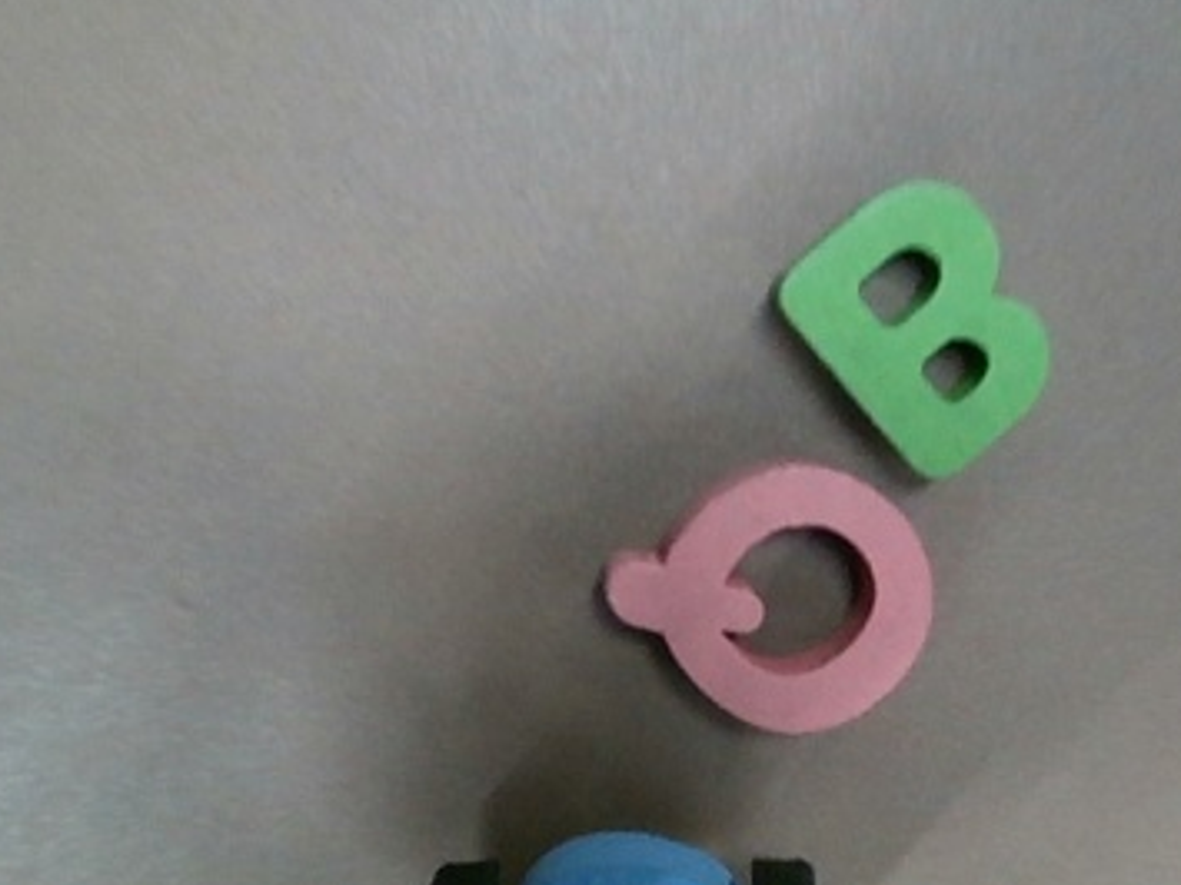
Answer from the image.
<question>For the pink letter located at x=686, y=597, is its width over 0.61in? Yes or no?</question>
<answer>Yes</answer>
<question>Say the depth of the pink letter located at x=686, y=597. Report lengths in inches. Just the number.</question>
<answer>6.0</answer>
